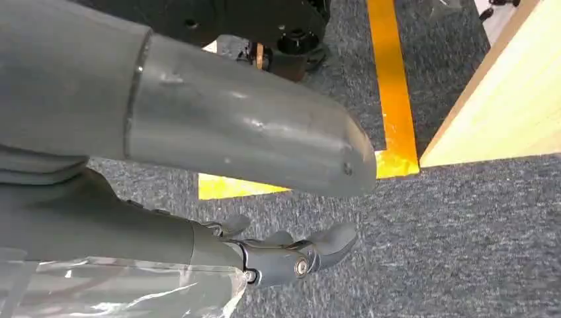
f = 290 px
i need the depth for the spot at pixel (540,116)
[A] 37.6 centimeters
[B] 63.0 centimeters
A
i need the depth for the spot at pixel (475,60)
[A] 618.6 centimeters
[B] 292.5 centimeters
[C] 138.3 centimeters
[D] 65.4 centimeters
D
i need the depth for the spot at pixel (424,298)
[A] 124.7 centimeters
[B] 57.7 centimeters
B
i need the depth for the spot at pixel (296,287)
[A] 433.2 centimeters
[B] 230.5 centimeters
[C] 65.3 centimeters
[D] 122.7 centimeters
C
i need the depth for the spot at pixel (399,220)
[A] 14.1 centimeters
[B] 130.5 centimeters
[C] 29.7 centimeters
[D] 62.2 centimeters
D
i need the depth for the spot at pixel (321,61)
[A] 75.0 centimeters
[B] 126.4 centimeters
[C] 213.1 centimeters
A
